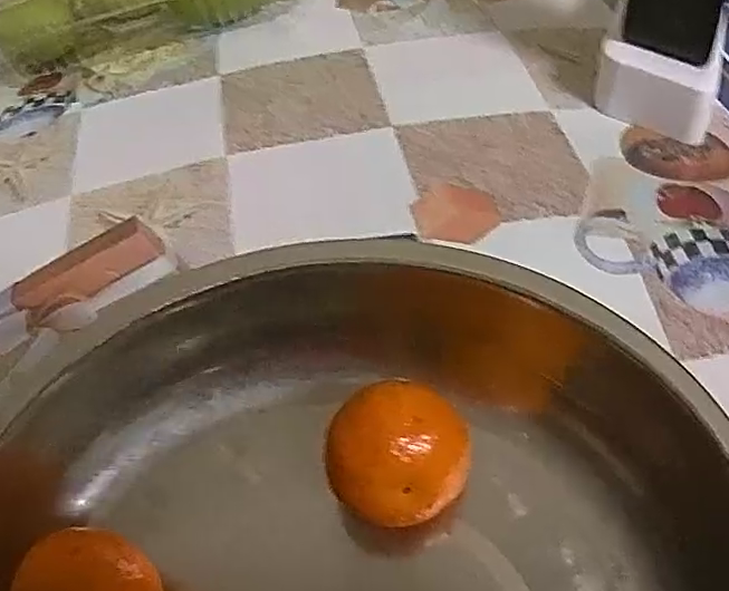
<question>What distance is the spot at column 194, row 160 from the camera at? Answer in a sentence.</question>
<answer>The spot at column 194, row 160 appears at a camera distance of 26.9 cm.</answer>
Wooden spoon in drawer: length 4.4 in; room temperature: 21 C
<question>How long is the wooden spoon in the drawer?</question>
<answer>4.4 in</answer>
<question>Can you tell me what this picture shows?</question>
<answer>Two orange fruits sit in a round, shiny metal bowl on a checked tablecloth, with a white object with a dark face near the top right corner.</answer>
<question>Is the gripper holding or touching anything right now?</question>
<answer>No gripper can be seen in the picture, and nothing appears to be held.</answer>
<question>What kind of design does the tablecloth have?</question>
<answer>It has a checked design of white and brownish squares, with printed pictures such as a cup on it.</answer>
